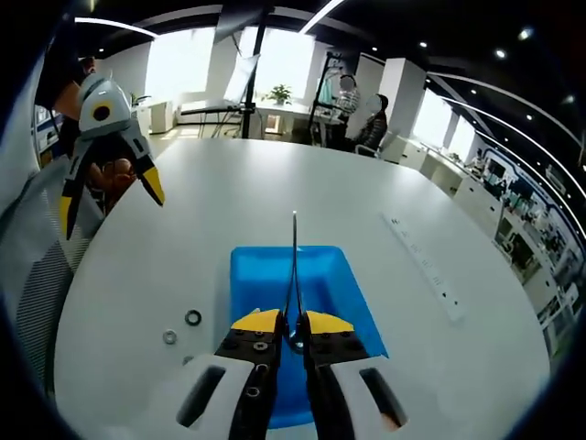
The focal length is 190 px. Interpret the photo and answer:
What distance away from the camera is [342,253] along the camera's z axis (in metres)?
0.210

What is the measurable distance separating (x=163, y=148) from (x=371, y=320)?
3.303 m

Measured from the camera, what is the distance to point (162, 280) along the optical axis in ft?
0.614

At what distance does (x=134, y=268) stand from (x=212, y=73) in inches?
178.43

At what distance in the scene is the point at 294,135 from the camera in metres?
2.637

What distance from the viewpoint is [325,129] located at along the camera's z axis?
6.820ft

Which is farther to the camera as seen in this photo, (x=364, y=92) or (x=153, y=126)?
(x=364, y=92)

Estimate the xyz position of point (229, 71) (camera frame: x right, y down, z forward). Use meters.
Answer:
(-1.372, -3.237, 2.973)

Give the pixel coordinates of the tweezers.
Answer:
(294, 266)

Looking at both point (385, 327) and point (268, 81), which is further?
point (268, 81)

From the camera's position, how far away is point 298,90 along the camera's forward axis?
3373 millimetres

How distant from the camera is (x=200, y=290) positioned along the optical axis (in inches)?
7.63

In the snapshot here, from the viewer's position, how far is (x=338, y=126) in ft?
6.845

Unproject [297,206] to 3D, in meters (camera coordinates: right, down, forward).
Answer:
(0.005, -0.033, 0.364)

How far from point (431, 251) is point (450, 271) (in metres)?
0.063

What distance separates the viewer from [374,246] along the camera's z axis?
0.315 metres

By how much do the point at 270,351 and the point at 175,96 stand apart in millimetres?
4861

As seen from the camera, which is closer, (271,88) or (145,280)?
(145,280)
